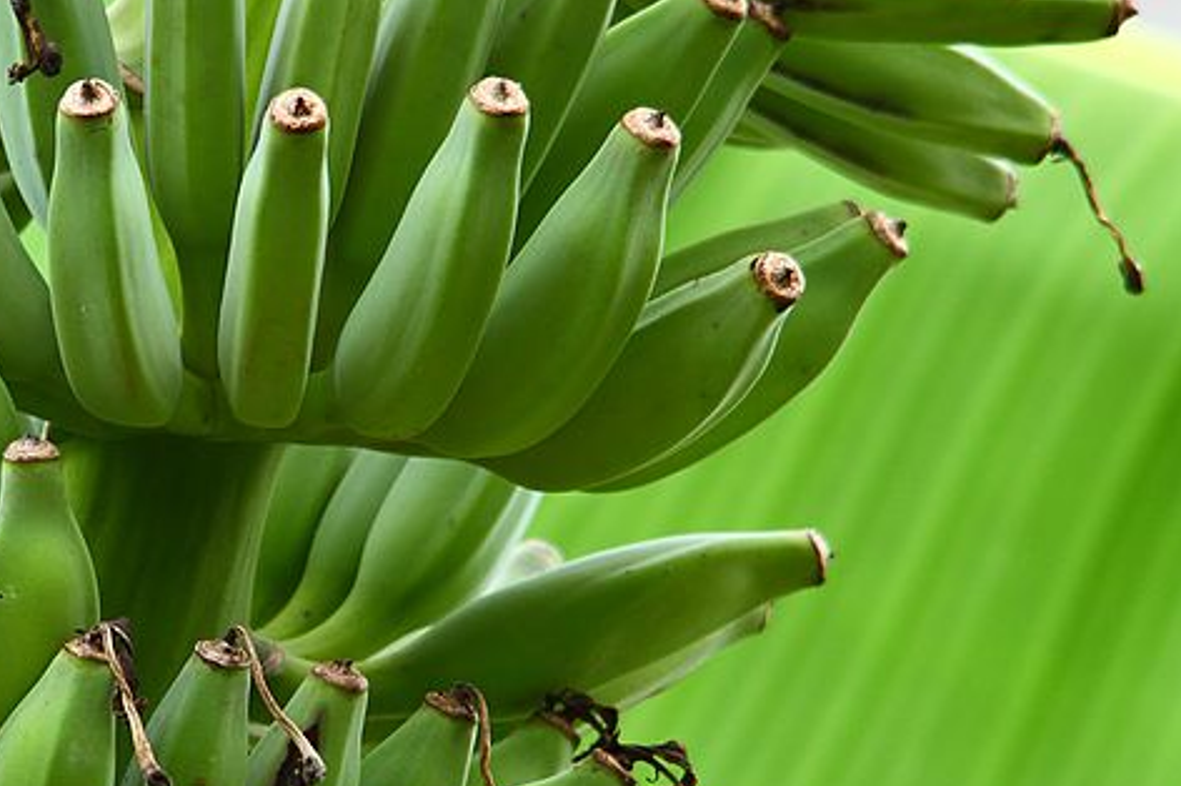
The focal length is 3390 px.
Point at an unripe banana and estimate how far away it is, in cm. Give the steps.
Position in the image: (604, 617)
Opposite edges: (379, 682), (824, 551)
Size in pixels = √((824 − 379)² + (682 − 551)²) = 464 px
Physical size ≈ 11.3 cm
Distance = focal length × physical size ÷ size in pixels = 3390 × 11.3 ÷ 464 = 82.6 cm
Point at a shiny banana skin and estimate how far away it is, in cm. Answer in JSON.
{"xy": [196, 73], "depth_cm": 73.8}
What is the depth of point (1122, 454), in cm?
110.4
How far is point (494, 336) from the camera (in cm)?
74.5
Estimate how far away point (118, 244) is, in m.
0.721
